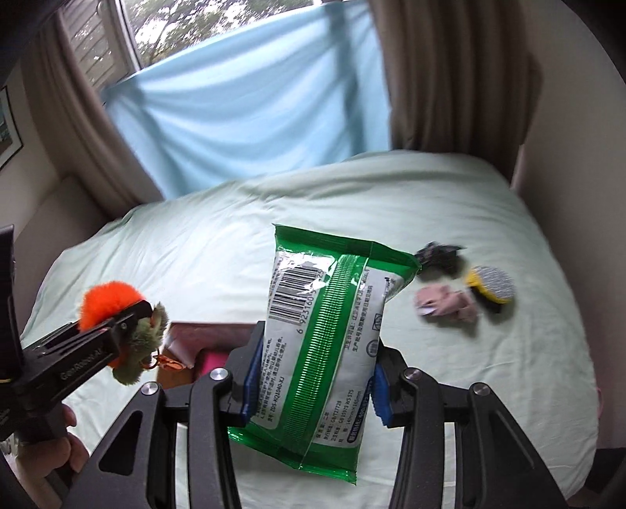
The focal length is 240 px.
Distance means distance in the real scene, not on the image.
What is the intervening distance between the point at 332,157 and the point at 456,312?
82.0 centimetres

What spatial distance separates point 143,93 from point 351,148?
1012mm

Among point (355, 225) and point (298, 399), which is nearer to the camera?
point (298, 399)

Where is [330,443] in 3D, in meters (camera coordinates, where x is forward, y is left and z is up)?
(0.077, -0.006, -0.071)

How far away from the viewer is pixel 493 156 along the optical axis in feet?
2.170

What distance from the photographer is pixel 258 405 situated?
0.274 feet

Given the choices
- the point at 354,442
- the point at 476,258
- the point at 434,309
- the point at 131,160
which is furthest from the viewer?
the point at 131,160

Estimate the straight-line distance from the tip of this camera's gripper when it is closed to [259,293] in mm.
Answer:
388

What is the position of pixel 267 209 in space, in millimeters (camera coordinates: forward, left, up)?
(661, 133, 160)

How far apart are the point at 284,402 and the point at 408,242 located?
47.6 cm

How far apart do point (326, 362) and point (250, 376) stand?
29mm

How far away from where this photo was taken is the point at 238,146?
0.913m

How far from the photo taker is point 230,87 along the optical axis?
0.710 metres

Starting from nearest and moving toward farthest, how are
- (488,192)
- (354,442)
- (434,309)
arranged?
(354,442) → (434,309) → (488,192)

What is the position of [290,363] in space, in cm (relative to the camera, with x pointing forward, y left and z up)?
(8.8, 0.9, -3.8)

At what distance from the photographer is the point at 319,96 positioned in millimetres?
757

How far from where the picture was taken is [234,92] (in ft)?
2.386

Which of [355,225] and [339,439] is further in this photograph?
[355,225]

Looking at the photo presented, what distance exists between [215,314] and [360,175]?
1.710 feet

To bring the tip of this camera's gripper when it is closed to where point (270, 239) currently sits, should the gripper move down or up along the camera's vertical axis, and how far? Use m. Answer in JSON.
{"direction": "up", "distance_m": 0.102}

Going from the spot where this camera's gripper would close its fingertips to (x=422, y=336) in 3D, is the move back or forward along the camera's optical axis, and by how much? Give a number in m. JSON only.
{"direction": "forward", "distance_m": 0.241}

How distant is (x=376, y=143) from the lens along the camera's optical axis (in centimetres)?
88.9

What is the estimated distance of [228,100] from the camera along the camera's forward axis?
2.464 feet

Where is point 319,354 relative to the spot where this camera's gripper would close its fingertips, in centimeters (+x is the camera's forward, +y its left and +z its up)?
(-4.1, -0.1, 0.2)

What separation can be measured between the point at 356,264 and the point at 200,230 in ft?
2.311

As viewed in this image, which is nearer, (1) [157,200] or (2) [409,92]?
(2) [409,92]

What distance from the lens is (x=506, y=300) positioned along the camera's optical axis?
0.330 metres
